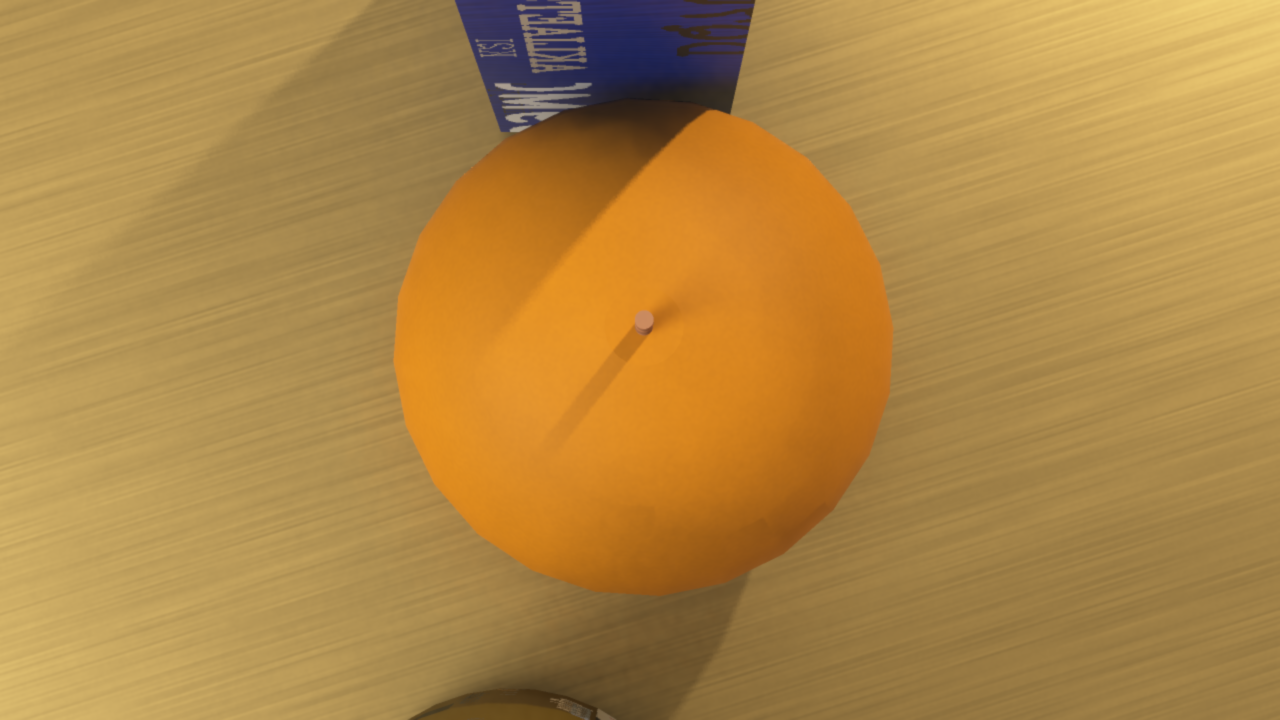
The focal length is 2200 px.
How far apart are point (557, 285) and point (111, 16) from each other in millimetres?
118

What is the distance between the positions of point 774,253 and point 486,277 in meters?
0.04

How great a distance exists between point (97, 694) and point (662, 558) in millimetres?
112

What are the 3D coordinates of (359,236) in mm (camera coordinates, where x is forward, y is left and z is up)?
(376, 48, 21)

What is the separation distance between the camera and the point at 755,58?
1.241 ft

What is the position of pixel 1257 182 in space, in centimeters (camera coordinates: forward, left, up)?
(37.7, -10.6, 3.0)

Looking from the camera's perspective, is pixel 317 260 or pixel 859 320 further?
pixel 317 260

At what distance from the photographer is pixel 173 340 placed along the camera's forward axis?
14.74 inches

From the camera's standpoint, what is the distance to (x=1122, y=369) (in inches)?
14.73

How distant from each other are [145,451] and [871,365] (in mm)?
129

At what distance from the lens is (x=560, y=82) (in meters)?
0.34

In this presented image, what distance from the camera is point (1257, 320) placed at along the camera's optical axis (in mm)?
375

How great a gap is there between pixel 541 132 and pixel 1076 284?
0.341ft

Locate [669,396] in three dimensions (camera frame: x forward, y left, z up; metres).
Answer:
(0.304, -0.004, -0.005)

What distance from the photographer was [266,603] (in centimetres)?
37.1

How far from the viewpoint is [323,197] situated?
376 mm

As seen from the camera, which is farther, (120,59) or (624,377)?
(120,59)

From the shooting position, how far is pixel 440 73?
1.240ft

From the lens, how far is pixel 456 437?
316 millimetres

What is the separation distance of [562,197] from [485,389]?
29 millimetres

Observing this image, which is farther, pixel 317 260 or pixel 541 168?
pixel 317 260
